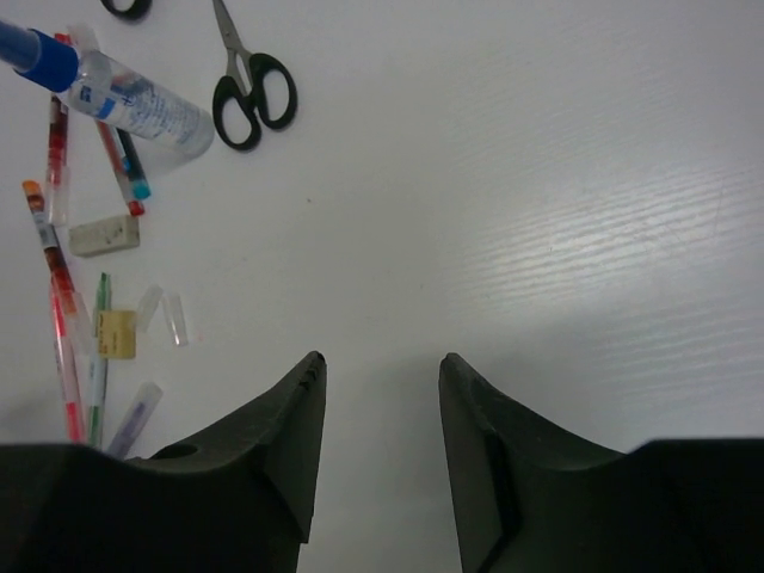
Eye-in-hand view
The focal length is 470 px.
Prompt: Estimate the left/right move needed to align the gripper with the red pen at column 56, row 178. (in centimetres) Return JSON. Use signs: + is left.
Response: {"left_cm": 24.1}

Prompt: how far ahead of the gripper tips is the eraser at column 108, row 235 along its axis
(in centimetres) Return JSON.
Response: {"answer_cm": 15.5}

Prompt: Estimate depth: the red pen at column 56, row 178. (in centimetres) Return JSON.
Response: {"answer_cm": 34.3}

